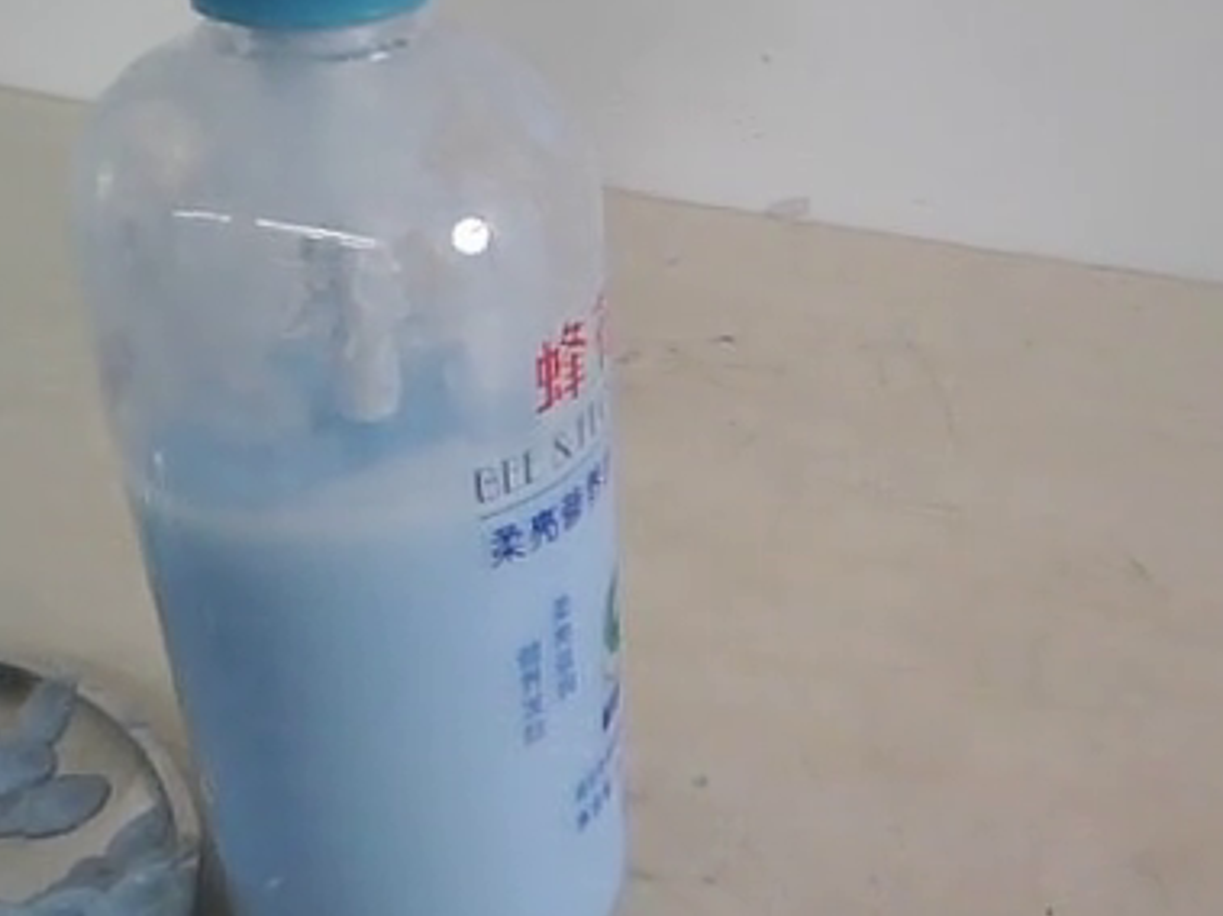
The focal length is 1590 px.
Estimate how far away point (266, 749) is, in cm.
28.0
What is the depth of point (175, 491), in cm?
25.5
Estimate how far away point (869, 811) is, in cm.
36.8
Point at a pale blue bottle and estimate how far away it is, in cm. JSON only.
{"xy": [343, 208], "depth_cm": 23.3}
